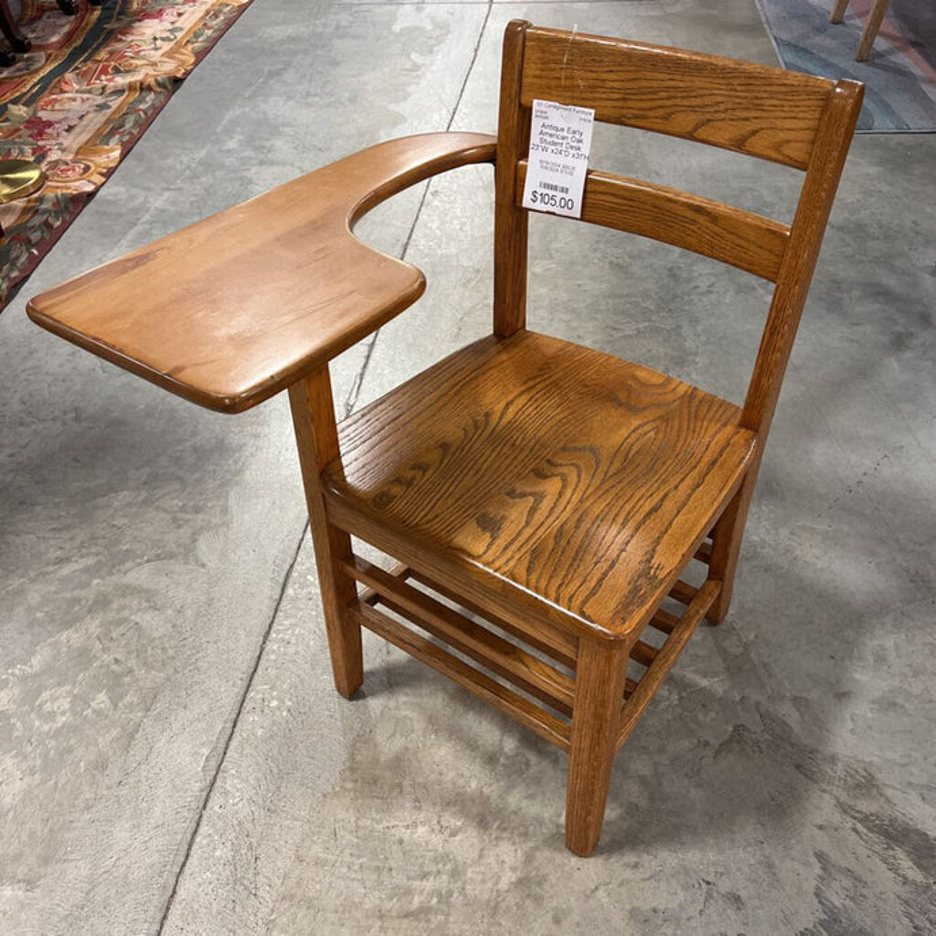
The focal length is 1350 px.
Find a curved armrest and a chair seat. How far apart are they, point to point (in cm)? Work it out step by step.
Curved armrest: pixel (259, 280), depth ≈ 110.9 cm
Chair seat: pixel (543, 478), depth ≈ 126.5 cm
Difference across the image ≈ 29.1 cm
Depth difference = 126.5 − 110.9 = 15.6 cm
Distance = √(difference across the image² + depth difference²) = √(29.1² + 15.6²) = 33.0 cm
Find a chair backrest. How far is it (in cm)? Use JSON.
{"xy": [669, 212], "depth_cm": 129.2}
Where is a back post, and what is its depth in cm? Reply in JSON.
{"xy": [784, 316], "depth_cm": 123.4}
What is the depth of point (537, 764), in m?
1.447
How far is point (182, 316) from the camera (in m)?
1.071
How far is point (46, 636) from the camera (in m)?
1.605
